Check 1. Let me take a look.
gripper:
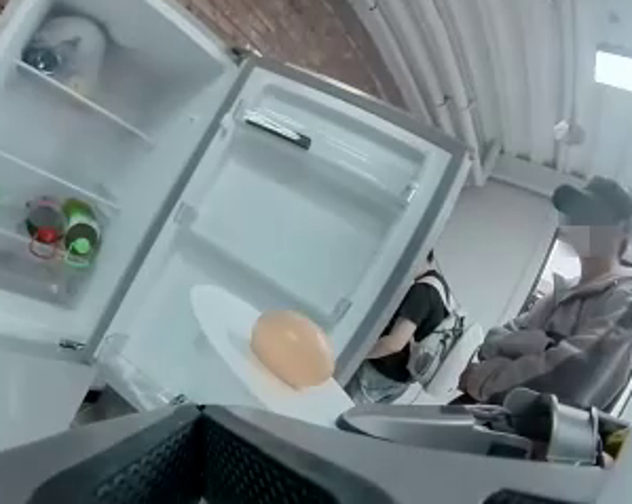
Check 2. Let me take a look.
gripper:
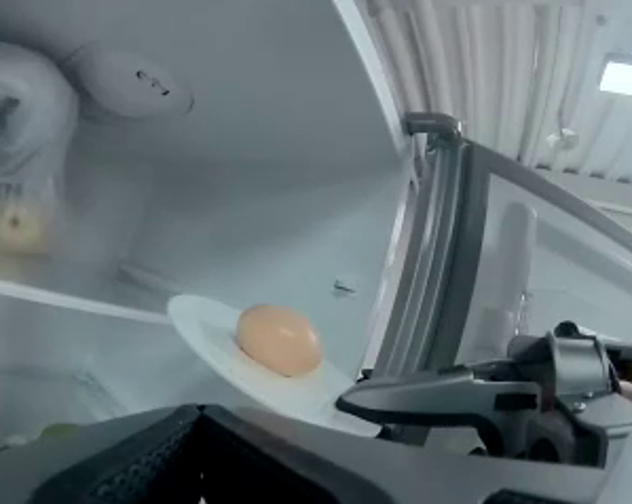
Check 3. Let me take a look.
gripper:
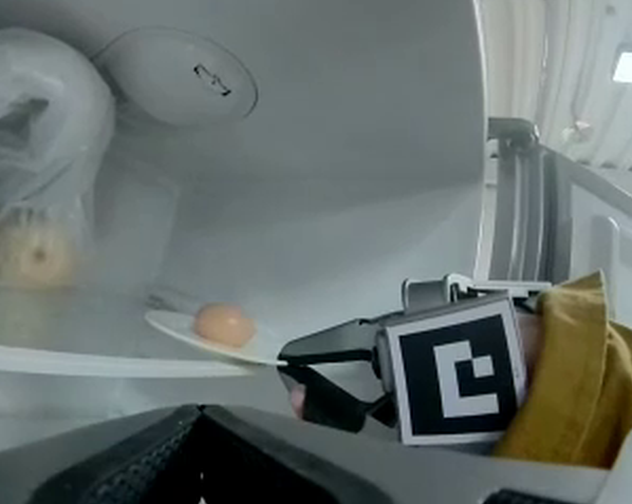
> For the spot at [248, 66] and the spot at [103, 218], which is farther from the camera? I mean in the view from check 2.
the spot at [103, 218]
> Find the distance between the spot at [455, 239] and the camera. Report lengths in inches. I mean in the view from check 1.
about 110.1 inches
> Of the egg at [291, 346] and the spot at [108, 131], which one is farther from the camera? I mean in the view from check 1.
the spot at [108, 131]
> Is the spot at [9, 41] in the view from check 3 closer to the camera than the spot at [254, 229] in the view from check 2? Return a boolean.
true
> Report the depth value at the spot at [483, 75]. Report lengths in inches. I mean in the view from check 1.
about 78.7 inches
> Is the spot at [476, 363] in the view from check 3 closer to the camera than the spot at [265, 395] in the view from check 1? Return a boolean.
true
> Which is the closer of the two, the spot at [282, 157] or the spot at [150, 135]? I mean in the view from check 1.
the spot at [282, 157]
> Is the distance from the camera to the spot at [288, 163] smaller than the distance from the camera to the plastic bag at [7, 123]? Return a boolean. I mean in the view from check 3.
false
